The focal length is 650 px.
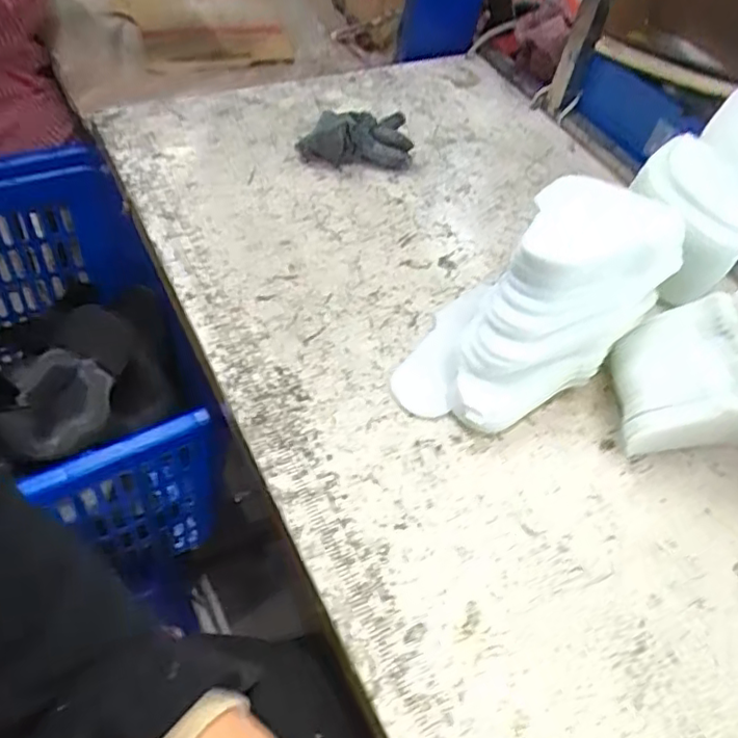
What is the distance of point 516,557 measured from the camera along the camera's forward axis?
1.515 feet

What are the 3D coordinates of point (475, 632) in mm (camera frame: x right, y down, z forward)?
(70, 173, 426)

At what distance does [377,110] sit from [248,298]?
39.9cm

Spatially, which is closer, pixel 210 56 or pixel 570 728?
pixel 570 728

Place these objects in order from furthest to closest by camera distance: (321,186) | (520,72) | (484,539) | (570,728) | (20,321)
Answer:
1. (20,321)
2. (520,72)
3. (321,186)
4. (484,539)
5. (570,728)

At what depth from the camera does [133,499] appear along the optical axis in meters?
0.725

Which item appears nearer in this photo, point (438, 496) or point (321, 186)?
point (438, 496)

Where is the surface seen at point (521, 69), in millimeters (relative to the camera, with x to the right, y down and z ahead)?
(211, -415, 898)

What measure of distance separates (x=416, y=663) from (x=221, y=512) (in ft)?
2.850

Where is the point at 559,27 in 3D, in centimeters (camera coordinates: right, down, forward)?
(25.1, -44.9, 85.4)

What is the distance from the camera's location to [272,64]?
3.475 feet

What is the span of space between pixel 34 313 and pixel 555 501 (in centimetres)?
86.6

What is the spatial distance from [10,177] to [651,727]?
0.968 m

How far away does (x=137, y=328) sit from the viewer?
3.046ft

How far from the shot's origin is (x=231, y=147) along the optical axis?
74.1 cm

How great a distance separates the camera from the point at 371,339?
0.575 metres

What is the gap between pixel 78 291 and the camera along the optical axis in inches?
40.86

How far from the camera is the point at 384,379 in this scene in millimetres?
547

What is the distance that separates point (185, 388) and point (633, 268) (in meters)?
0.661

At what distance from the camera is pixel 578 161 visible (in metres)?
0.802

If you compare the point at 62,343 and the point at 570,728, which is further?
the point at 62,343

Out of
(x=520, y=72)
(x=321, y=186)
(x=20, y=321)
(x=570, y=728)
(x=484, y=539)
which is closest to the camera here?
(x=570, y=728)

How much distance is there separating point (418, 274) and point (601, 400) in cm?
20.7
